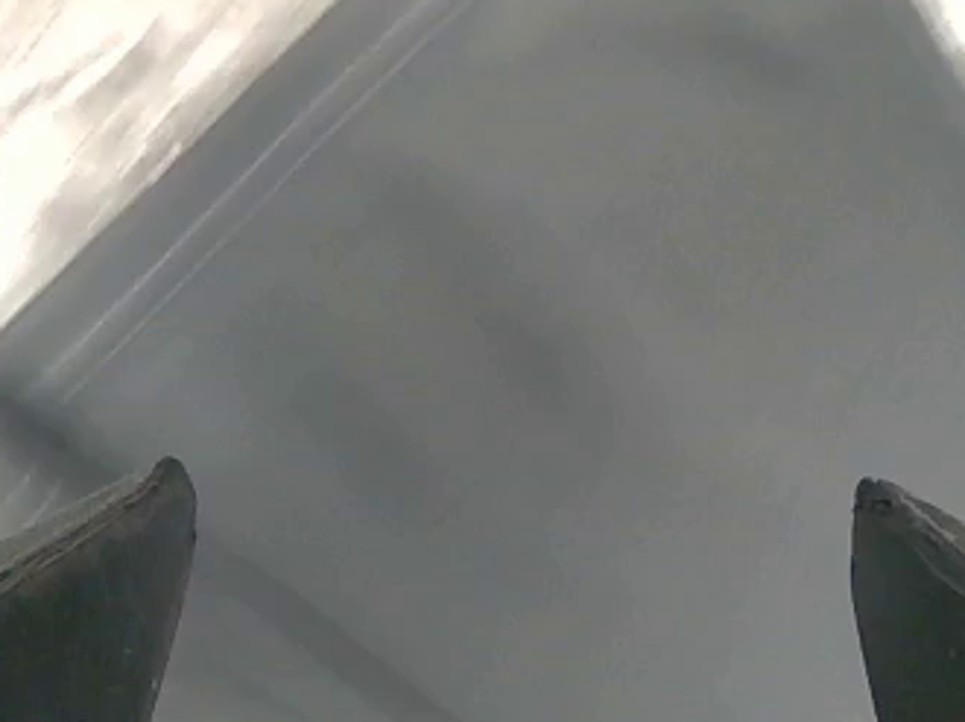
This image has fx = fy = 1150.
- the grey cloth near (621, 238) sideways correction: 1.8 centimetres right
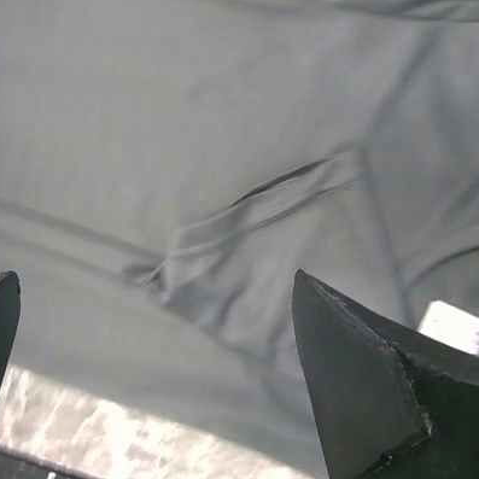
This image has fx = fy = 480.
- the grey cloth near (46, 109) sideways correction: 8.7 centimetres left
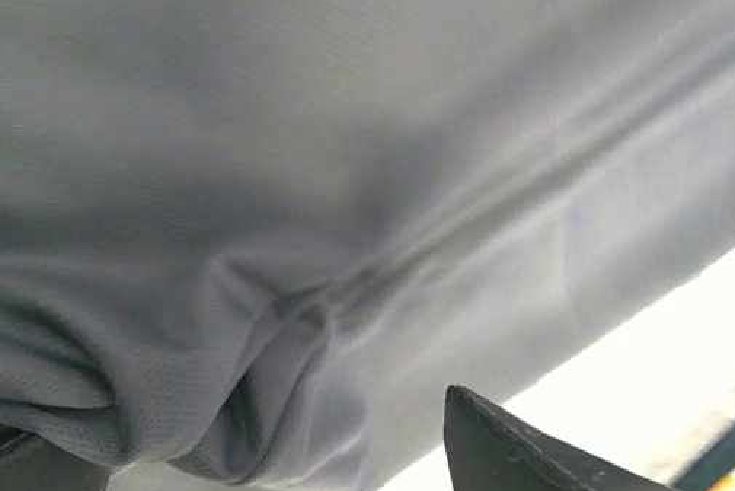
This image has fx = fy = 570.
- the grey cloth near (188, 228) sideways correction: 1.9 centimetres left
